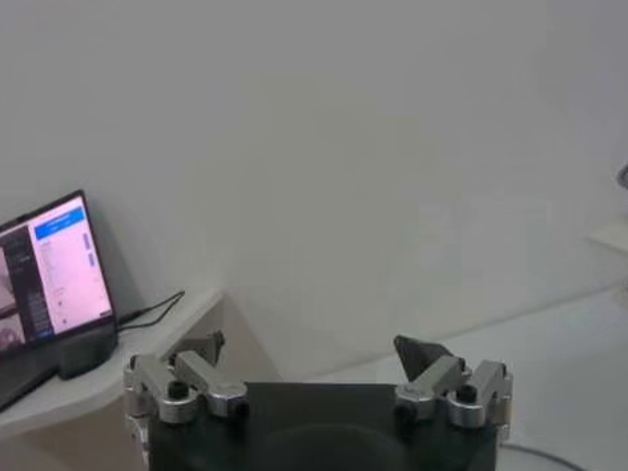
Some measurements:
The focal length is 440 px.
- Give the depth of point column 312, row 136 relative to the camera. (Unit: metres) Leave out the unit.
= 0.676
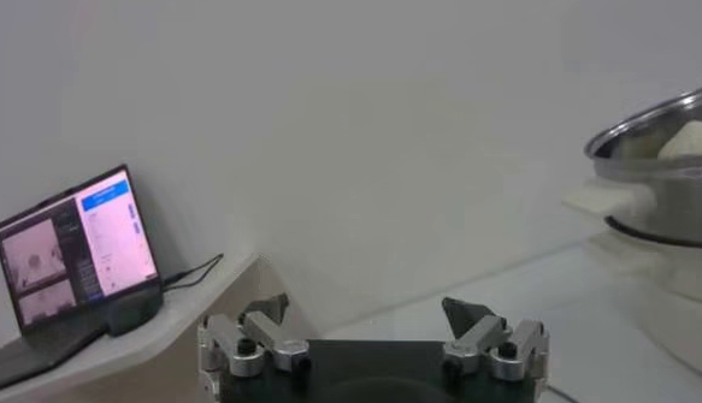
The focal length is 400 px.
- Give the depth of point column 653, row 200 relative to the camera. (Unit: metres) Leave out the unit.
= 0.318
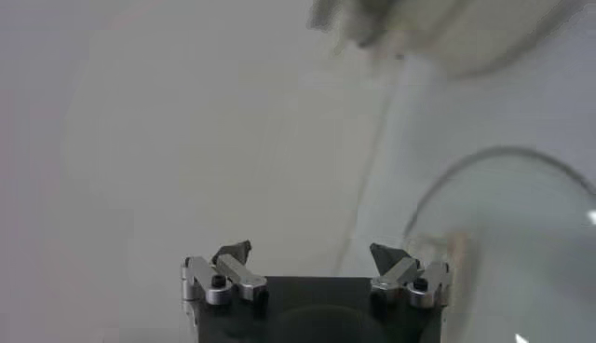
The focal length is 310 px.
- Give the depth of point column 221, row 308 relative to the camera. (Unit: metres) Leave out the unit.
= 0.146
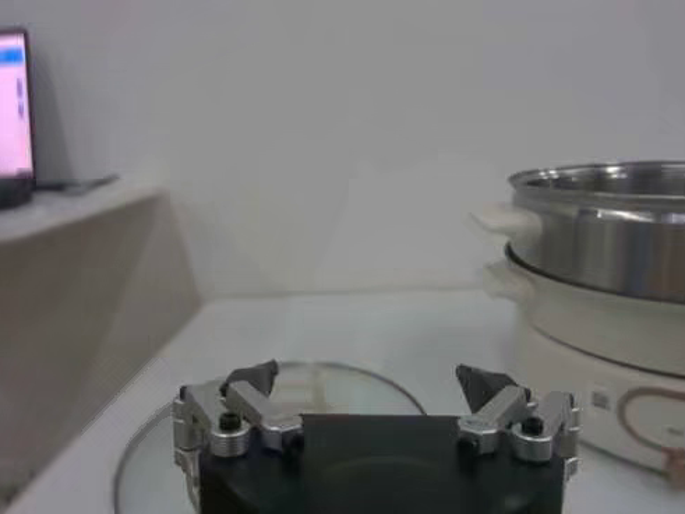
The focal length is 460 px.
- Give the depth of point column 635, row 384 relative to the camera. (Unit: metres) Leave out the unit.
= 0.341
